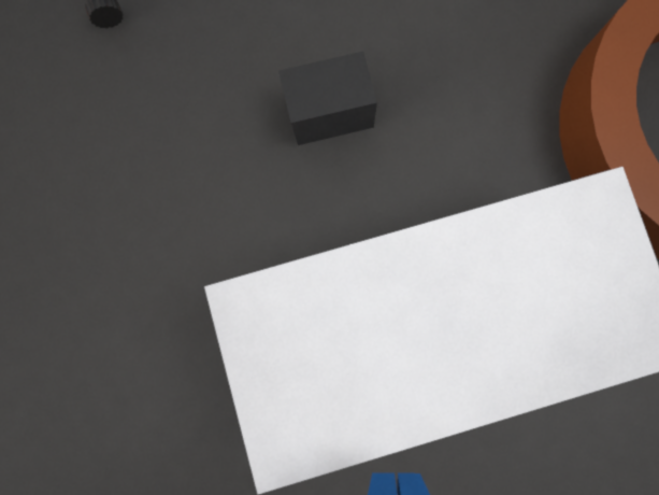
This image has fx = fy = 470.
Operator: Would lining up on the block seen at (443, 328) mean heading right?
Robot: Yes
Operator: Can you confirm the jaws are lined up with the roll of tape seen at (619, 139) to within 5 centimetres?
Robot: No
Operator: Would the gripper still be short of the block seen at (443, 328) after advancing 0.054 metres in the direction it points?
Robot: No
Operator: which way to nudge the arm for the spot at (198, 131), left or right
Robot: Left
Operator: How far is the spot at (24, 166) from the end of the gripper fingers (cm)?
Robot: About 17.4 centimetres
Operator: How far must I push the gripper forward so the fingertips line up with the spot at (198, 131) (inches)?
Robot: About 4.2 inches
